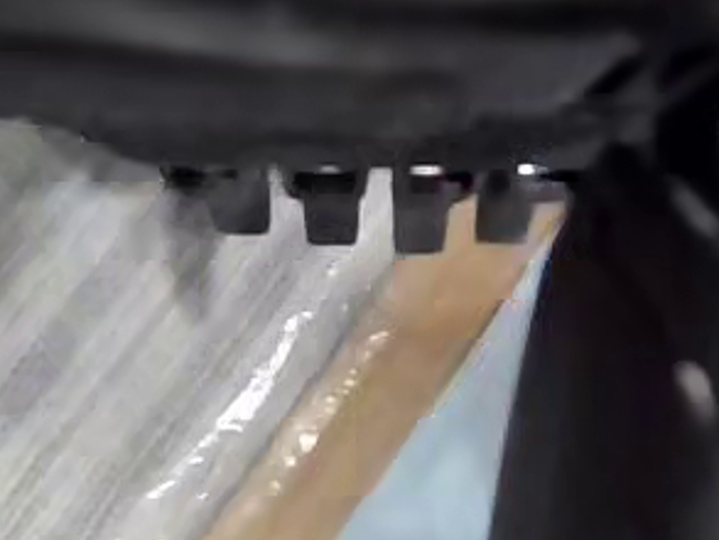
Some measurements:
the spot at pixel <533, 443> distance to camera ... 7 centimeters
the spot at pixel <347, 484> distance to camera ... 50 centimeters
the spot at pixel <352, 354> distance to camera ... 62 centimeters
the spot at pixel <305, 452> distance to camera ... 58 centimeters
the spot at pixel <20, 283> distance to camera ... 58 centimeters
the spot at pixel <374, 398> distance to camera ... 54 centimeters
